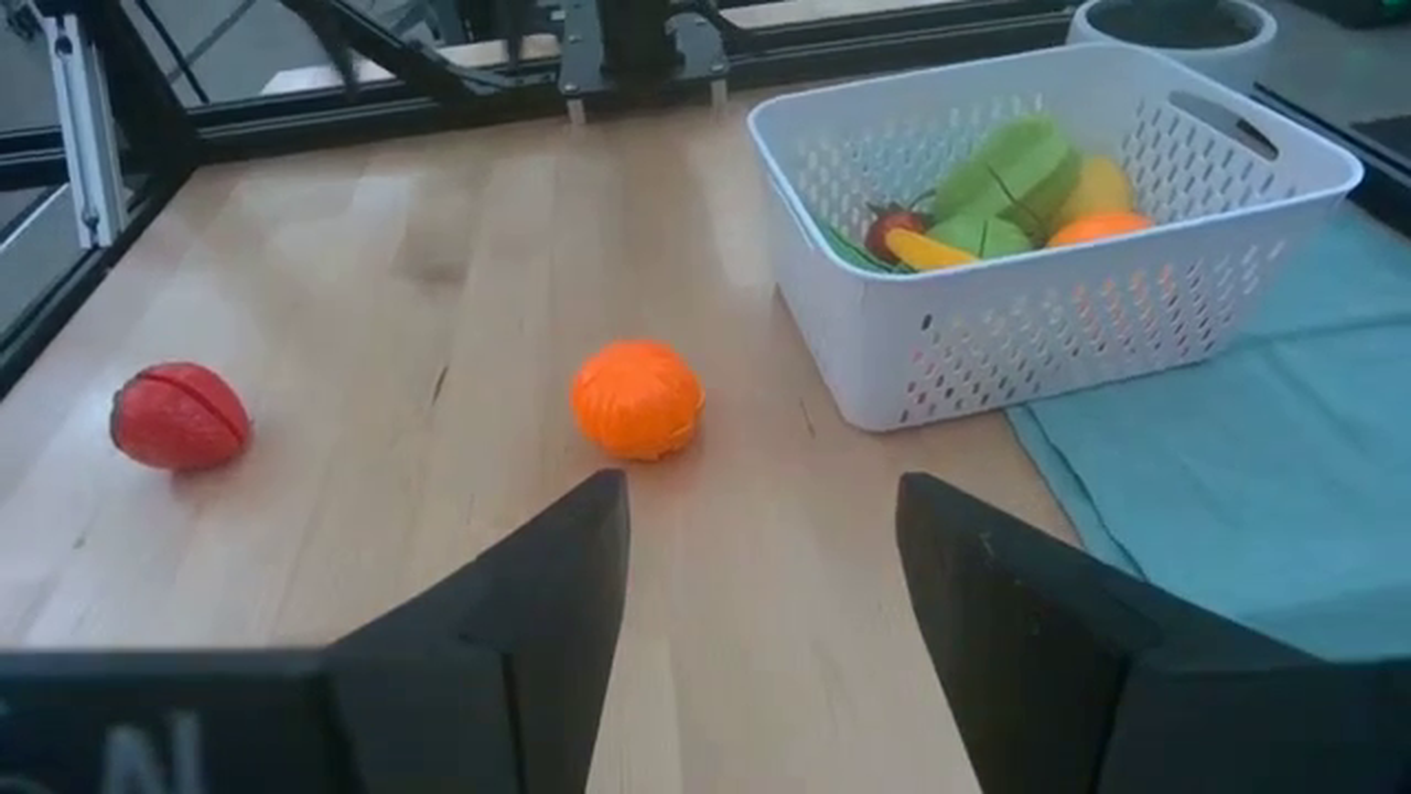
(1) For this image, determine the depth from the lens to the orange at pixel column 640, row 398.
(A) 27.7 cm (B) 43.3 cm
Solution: (A)
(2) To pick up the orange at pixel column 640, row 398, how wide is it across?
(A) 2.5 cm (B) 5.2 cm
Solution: (B)
